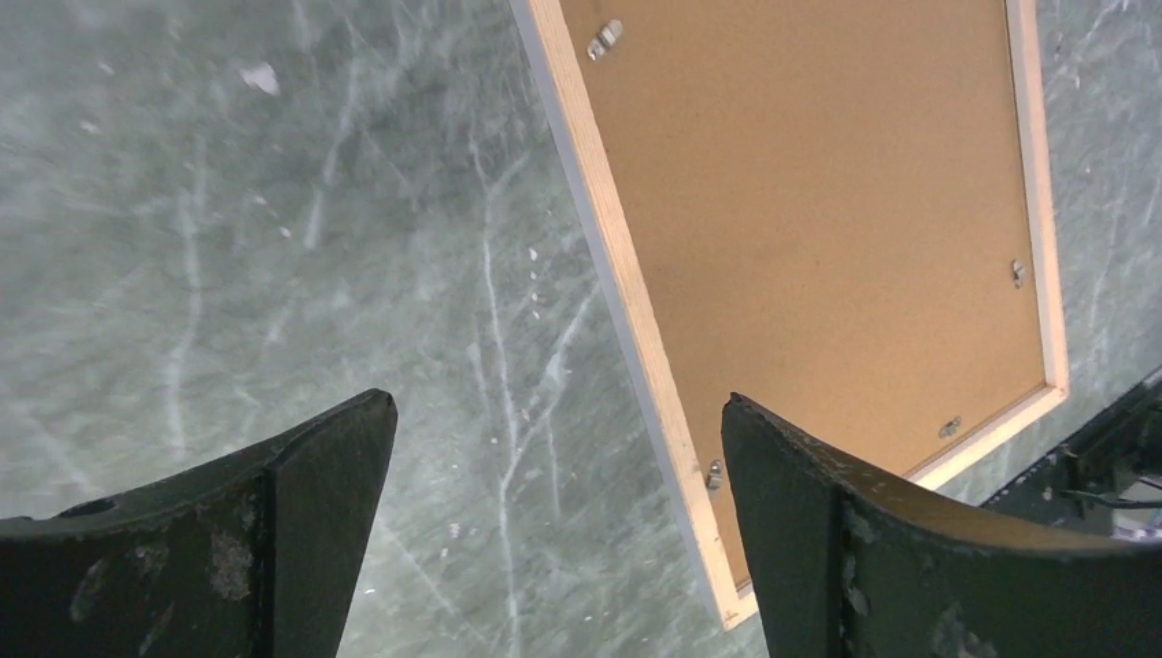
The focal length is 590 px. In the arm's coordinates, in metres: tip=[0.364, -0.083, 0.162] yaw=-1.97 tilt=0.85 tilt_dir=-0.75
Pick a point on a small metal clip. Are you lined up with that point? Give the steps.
Small metal clip: pixel (607, 37)
Where the gripper would land if it went straight down: (456, 339)
Offset right in the image ≈ 0.070 m
Offset up in the image ≈ 0.145 m
Image right, in the arm's axes = (cos(yaw), sin(yaw)) = (cos(-1.97), sin(-1.97)) = (-0.389, -0.921)
Image up, in the arm's axes = (-sin(yaw), cos(yaw)) = (0.921, -0.389)
Move = offset right · image right + offset up · image up = 0.070 · (-0.389, -0.921) + 0.145 · (0.921, -0.389) = (0.106, -0.121) m
Goal = tip + move = (0.364, -0.083) + (0.106, -0.121) = (0.470, -0.204) m
Distance to move = √(0.106² + (-0.121)²) = 0.161 m
Lined up (within 0.02 m)? 0.161 ≥ 0.02, so no
